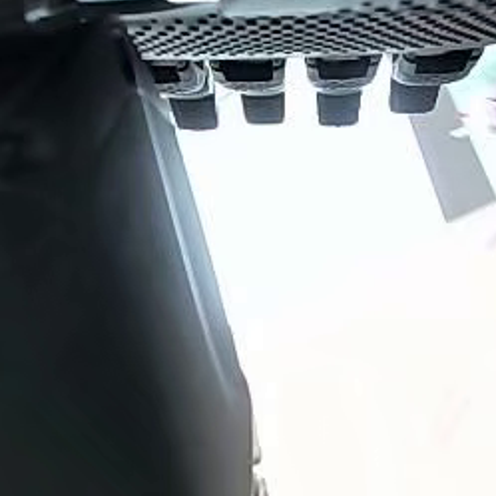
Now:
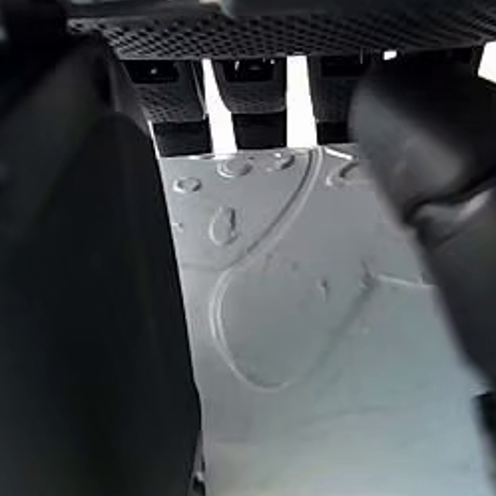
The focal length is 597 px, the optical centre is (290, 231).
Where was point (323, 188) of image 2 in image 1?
out of view
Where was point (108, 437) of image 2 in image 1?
on the gripper
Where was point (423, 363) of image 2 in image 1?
out of view
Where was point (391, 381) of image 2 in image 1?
out of view
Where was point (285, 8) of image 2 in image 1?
on the gripper
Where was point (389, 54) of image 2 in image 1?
on the gripper
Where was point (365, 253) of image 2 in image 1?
out of view
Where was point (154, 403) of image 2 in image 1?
on the gripper
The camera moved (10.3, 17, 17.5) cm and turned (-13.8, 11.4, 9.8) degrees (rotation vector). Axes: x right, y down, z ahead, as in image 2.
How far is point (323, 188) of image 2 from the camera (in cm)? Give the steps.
Match in image 1: out of view, so can't triangulate
Estimated depth ≈ 9.1 cm
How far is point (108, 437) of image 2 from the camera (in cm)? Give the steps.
Match in image 1: it moves with the camera, so can't triangulate
Estimated depth ≈ 5.4 cm
